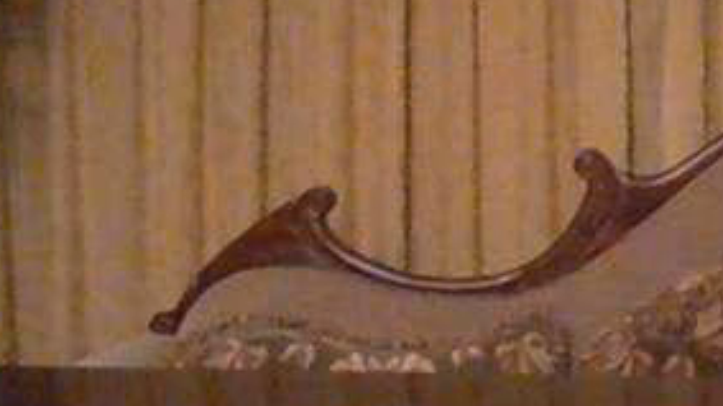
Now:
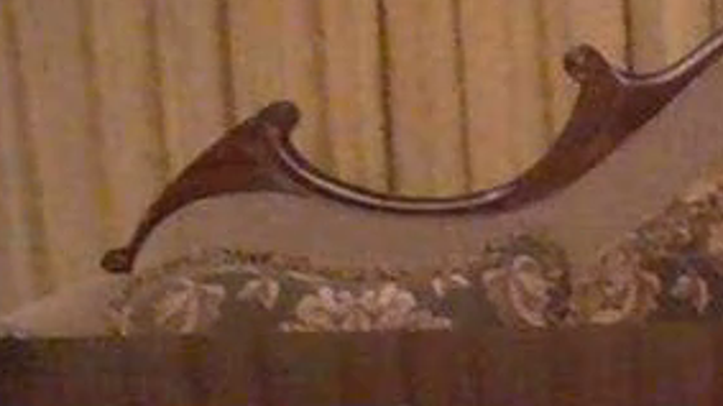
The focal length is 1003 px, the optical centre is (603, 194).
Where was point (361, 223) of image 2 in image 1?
[387, 298]
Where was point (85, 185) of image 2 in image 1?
[126, 254]
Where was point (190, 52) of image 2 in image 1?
[233, 138]
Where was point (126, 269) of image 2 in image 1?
[171, 331]
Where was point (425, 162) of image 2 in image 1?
[442, 248]
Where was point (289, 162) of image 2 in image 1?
[325, 241]
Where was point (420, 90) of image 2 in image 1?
[439, 181]
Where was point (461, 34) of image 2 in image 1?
[479, 132]
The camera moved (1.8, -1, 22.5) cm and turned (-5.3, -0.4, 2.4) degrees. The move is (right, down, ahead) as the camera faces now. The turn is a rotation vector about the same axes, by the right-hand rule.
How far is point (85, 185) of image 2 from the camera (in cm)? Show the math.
Same point in image 1: (126, 254)
Lens distortion: small
With the camera's turn undone = (126, 254) rotated by (5.3, 0.4, -2.4) degrees = (137, 181)
Shift in x = 137 - 85 = 52 px
Pixels from centre = 137 - 603 = -466 px
Depth = (focal length * move right - pixels from centre * move ahead) / shift = (1003 * 1.8 - (-466) * 22.5) / 52 = (1805.4 - (-10485)) / 52 = 12290.4 / 52 = 236.4 cm
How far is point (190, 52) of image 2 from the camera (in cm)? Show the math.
Same point in image 1: (233, 138)
Lens distortion: small
With the camera's turn undone = (233, 138) rotated by (5.3, 0.4, -2.4) degrees = (234, 60)
Shift in x = 234 - 190 = 44 px
Pixels from centre = 234 - 603 = -369 px
Depth = (focal length * move right - pixels from centre * move ahead) / shift = (1003 * 1.8 - (-369) * 22.5) / 44 = (1805.4 - (-8302.5)) / 44 = 10107.9 / 44 = 229.7 cm
